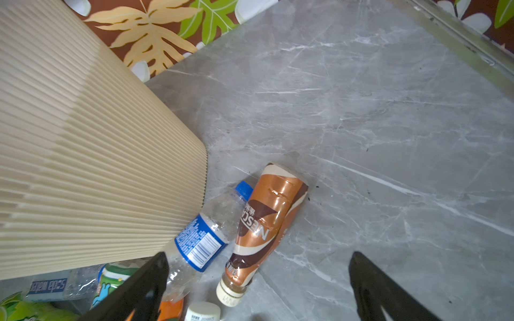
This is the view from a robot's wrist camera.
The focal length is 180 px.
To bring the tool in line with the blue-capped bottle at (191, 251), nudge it left.
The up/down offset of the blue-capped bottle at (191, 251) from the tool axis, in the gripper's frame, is 3.9 inches down.
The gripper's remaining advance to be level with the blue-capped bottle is 3.3 inches.
